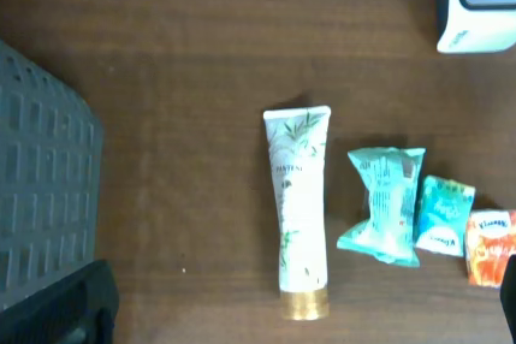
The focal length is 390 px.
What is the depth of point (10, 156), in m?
0.28
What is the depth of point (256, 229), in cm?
42.9
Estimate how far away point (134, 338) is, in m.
0.41
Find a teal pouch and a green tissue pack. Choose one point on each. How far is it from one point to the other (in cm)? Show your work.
Teal pouch: at (379, 237), depth ≈ 38.4 cm
Green tissue pack: at (446, 195), depth ≈ 40.4 cm
Offset across the image ≈ 8.3 cm
Depth offset = 40.4 - 38.4 = 2.0 cm
Straight-line distance = sqrt(offset across the image^2 + depth offset^2) = sqrt(8.3^2 + 2.0^2) = 8.5 cm
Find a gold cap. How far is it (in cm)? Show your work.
Position in the image: (304, 304)
Edges: (282, 306), (329, 303)
Size in pixels = sqrt((329 - 282)^2 + (306 - 303)^2) = 47 px
Actual size ≈ 4.6 cm
Depth = focal length * actual size / size in pixels = 390 * 4.6 / 47 = 38.2 cm
